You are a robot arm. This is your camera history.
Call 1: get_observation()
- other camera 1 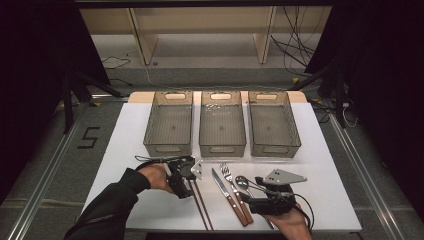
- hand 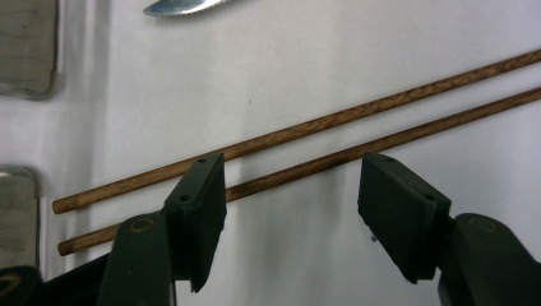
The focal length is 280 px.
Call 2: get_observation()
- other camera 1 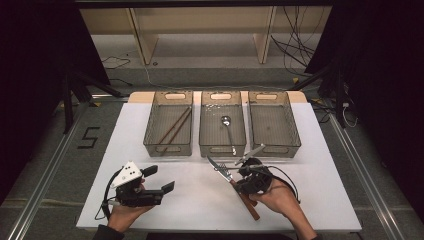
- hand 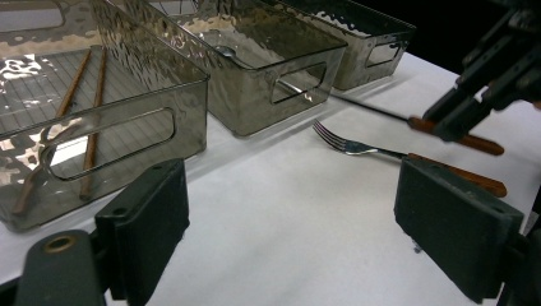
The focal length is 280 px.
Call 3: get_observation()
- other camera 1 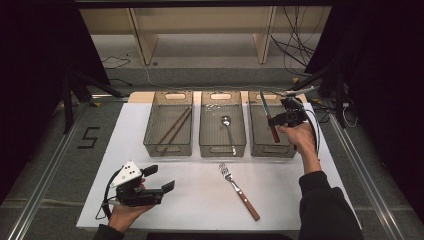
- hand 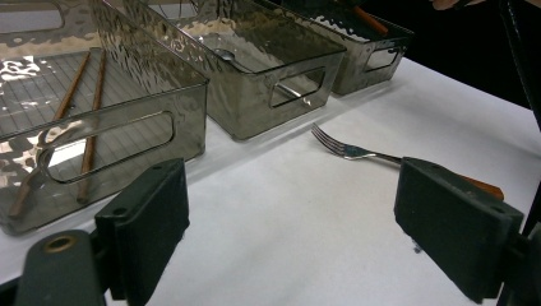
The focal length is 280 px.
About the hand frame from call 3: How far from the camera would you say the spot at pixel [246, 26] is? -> Approximately 426mm.
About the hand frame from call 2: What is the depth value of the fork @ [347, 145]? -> Approximately 295mm.
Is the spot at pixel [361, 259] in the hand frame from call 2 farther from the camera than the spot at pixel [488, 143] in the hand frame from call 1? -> Yes.
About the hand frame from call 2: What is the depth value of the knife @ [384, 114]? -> Approximately 363mm.
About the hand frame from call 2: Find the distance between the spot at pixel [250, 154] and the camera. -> Approximately 267mm.
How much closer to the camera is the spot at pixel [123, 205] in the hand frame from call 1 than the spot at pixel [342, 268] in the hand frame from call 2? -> 65mm.
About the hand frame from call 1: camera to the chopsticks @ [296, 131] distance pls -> Approximately 121mm.
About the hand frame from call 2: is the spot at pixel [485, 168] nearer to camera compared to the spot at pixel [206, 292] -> No.
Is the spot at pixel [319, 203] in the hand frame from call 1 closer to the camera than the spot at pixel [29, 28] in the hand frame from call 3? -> Yes.
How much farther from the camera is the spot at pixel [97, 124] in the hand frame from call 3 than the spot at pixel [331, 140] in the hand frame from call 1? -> 48mm.
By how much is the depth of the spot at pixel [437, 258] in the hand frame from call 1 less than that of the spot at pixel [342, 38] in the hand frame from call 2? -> 275mm.
